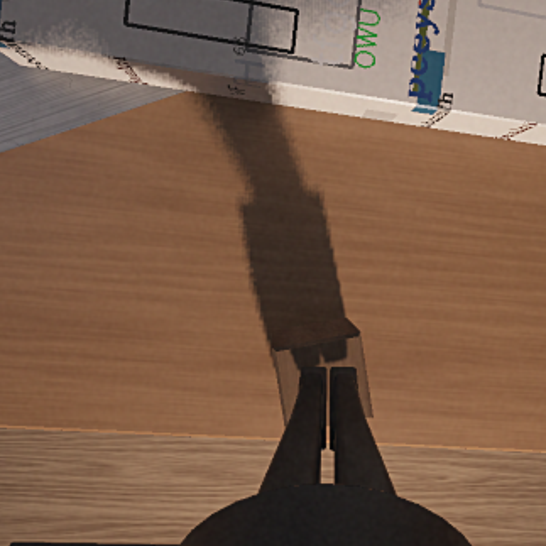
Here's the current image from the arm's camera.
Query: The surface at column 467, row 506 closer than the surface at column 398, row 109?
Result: No.
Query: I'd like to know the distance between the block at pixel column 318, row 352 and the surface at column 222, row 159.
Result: 8.9 cm.
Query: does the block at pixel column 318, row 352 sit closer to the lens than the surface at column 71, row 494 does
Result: Yes.
